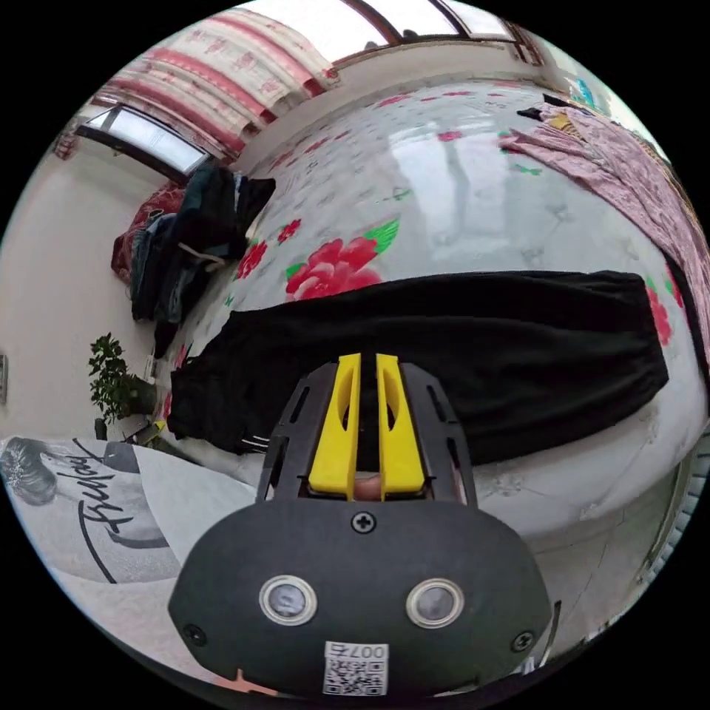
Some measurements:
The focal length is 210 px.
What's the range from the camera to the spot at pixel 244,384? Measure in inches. About 12.9 inches.
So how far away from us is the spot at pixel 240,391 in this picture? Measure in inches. About 12.8 inches.
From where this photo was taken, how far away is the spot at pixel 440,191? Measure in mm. About 242 millimetres.
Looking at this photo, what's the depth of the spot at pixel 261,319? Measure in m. About 0.331 metres.
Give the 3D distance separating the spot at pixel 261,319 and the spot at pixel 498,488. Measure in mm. About 392 millimetres.
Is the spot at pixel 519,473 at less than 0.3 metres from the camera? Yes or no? Yes.
